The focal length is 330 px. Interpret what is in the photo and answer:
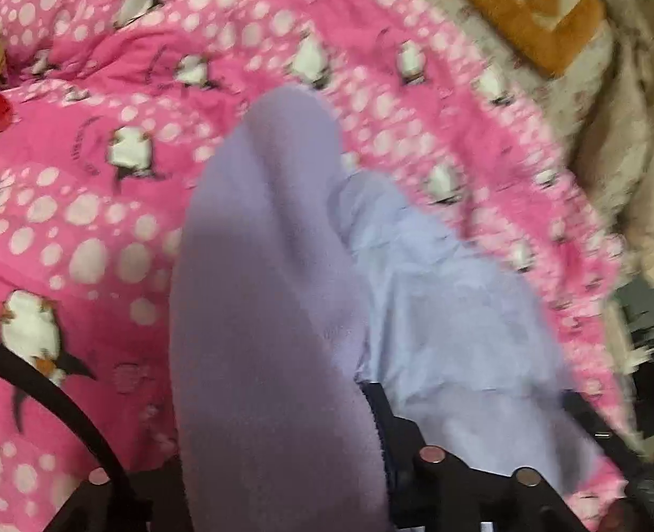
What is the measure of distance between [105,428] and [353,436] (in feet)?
0.323

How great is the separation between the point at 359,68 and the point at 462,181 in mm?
161

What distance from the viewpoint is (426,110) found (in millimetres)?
296

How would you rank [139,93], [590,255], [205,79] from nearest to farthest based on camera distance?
1. [139,93]
2. [205,79]
3. [590,255]

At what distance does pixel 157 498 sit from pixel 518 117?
1.413ft

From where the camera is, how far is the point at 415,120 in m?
0.295

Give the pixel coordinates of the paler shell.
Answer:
[449,313]

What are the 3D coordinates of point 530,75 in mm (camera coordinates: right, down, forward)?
(267, -263, 320)

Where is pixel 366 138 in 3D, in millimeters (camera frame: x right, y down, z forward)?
(37, -120, 292)

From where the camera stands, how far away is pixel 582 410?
158 mm

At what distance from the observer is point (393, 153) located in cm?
30.5

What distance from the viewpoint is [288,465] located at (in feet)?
0.201

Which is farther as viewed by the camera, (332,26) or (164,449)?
(332,26)

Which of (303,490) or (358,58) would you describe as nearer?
(303,490)

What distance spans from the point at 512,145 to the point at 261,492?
39.1 centimetres

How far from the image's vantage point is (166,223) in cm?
16.4

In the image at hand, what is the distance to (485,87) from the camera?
0.297 m

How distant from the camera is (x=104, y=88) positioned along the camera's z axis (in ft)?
0.609
